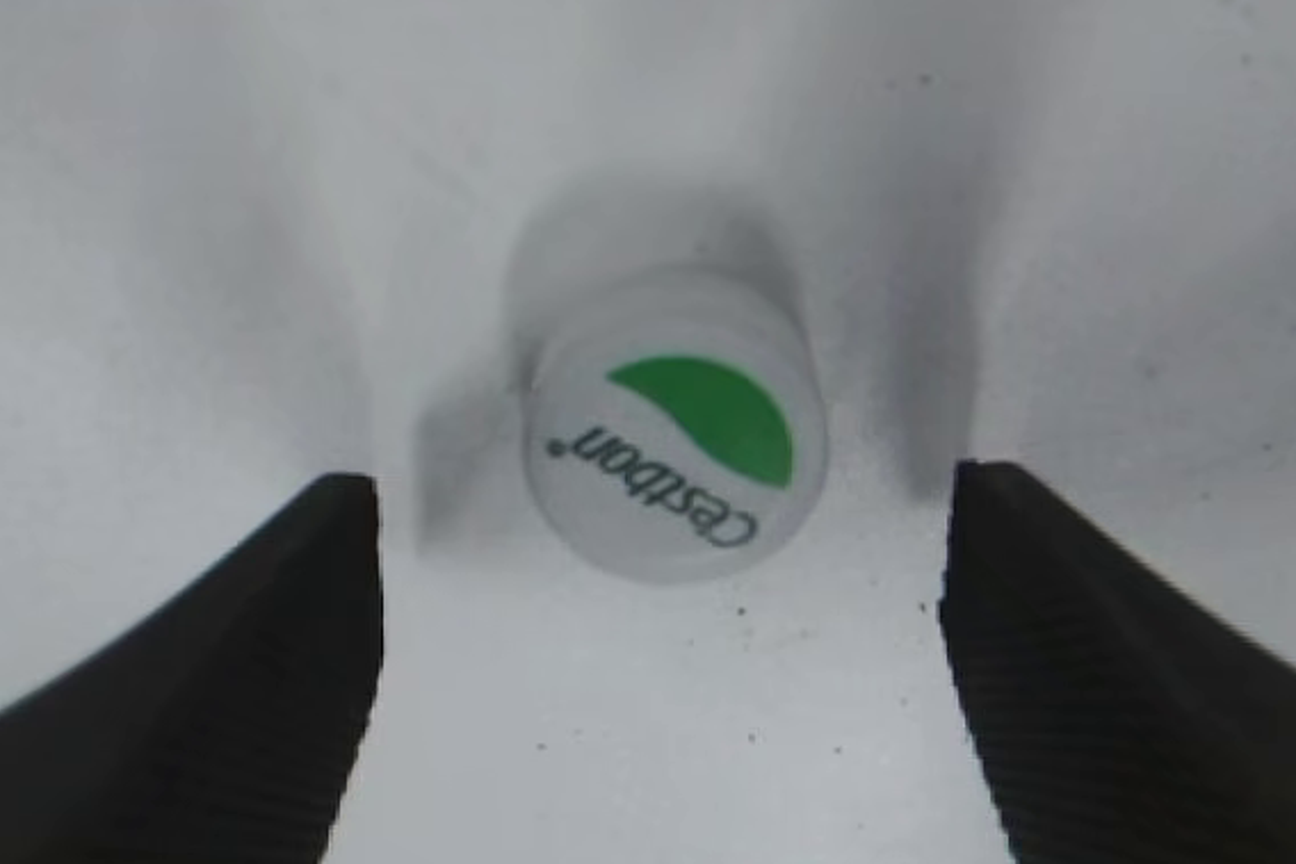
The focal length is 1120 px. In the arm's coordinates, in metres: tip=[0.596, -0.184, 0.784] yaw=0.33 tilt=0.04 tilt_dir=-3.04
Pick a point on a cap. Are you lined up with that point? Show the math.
Cap: pixel (671, 418)
Where the gripper would land: (669, 555)
Gap right in the image: about 0.000 m
Gap up in the image: about 0.021 m
Image right, in the arm's axes = (cos(yaw), sin(yaw)) = (cos(0.33), sin(0.33)) = (0.946, 0.324)
Image up, in the arm's axes = (-sin(yaw), cos(yaw)) = (-0.324, 0.946)
Move = gap right * image right + gap up * image up = 0.000 * (0.946, 0.324) + 0.021 * (-0.324, 0.946) = (-0.007, 0.020) m
New position = tip + move = (0.596, -0.184) + (-0.007, 0.020) = (0.589, -0.164) m
Distance to move = sqrt((-0.007)^2 + 0.020^2) = 0.021 m
Lined up (within 0.02 m)? 0.021 >= 0.02, so no
